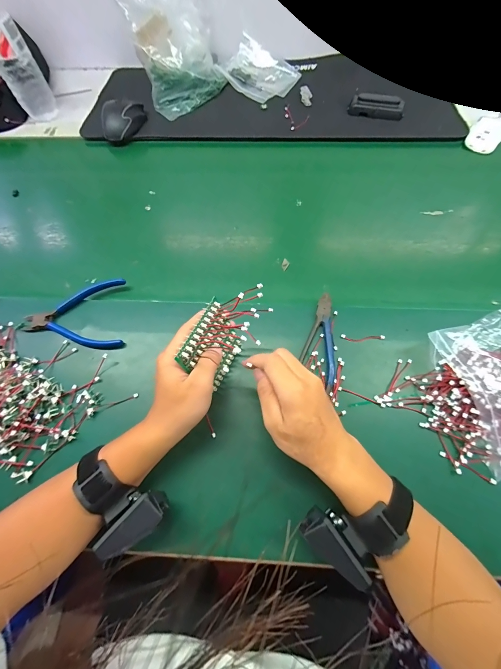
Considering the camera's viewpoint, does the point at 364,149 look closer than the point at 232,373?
No

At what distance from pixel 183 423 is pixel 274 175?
51.7cm

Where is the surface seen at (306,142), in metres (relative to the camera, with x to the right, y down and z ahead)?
(0.113, -0.390, 0.576)

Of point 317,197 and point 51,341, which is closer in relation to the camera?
point 51,341

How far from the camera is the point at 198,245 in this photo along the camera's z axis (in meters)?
0.59

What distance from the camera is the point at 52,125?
63.6cm

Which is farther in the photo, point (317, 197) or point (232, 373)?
point (317, 197)

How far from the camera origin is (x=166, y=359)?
28.6cm

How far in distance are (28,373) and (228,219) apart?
433 millimetres

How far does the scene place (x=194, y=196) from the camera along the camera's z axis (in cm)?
54.6

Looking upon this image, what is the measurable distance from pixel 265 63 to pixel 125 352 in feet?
2.52

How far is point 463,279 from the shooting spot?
0.52 m

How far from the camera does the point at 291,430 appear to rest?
0.838ft

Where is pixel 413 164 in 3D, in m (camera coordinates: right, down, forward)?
(0.339, -0.353, 0.591)

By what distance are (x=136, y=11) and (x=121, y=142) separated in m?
0.26

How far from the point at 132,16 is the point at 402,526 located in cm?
94.2

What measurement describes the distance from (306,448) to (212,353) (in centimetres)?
12.9

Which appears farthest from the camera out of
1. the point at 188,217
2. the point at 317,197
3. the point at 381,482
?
the point at 317,197

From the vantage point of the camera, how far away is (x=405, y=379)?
35.4 cm

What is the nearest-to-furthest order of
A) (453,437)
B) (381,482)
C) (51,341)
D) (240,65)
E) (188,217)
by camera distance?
(381,482), (453,437), (51,341), (188,217), (240,65)

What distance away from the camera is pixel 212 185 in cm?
54.8

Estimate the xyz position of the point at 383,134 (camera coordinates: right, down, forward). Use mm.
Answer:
(276, -414, 589)

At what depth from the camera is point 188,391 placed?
27.2cm
